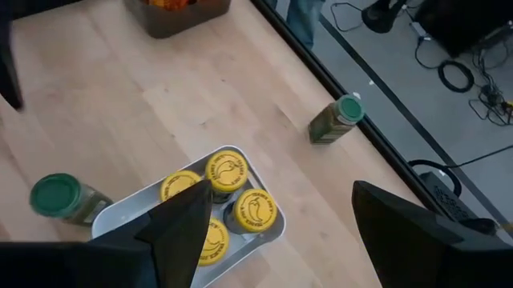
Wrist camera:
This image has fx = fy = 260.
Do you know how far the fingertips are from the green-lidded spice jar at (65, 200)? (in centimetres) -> 25.2 centimetres.
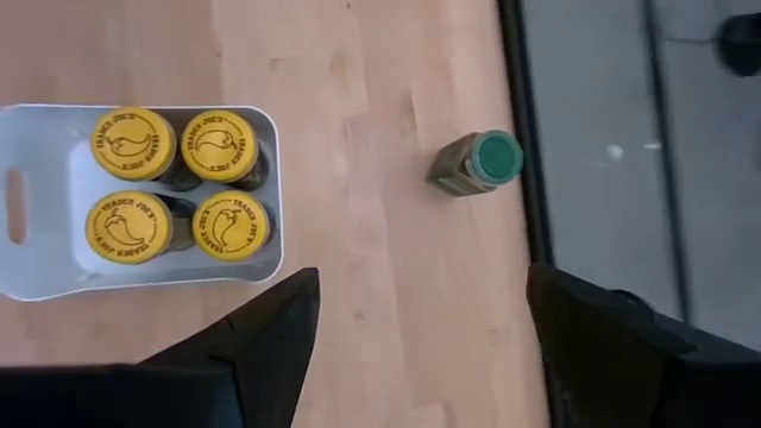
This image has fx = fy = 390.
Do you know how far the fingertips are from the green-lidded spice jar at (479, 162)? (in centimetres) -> 22.0 centimetres.
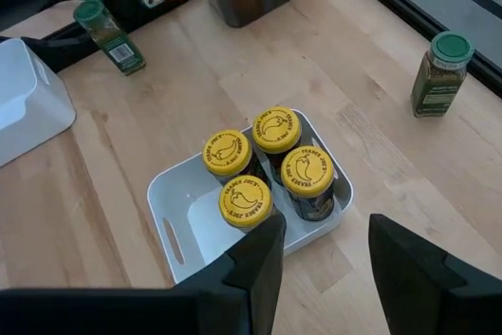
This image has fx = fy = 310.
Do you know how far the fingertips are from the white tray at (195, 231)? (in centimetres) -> 32.0 centimetres.
